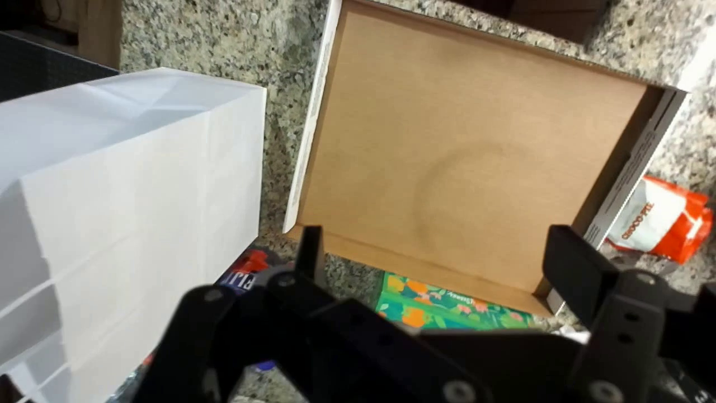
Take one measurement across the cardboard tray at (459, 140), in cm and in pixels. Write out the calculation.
True size ≈ 40.2 cm
Edges: (308, 114), (622, 206)
Apparent size = √((622 − 308)² + (206 − 114)²) = 327 px
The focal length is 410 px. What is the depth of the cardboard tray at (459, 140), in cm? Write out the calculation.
Depth = focal length × true size / apparent size = 410 × 40.2 / 327 = 50.4 cm
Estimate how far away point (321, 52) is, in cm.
47.6
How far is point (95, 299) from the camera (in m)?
0.31
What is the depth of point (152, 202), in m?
0.35
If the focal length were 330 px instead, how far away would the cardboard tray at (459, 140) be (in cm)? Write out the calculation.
Depth = focal length × true size / apparent size = 330 × 40.2 / 327 = 40.6 cm
